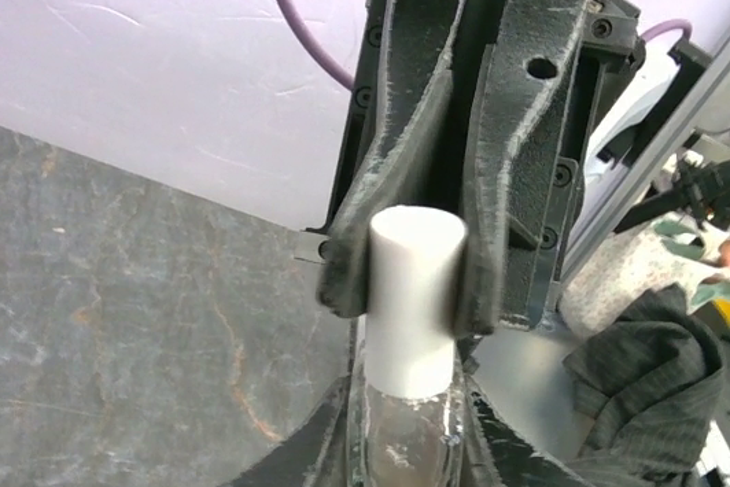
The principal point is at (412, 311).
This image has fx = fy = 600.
With axes x right, y forward, z up, give the vector in inches that goes from the camera to the small bottle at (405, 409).
=> (-0.1, 4.1, -0.7)
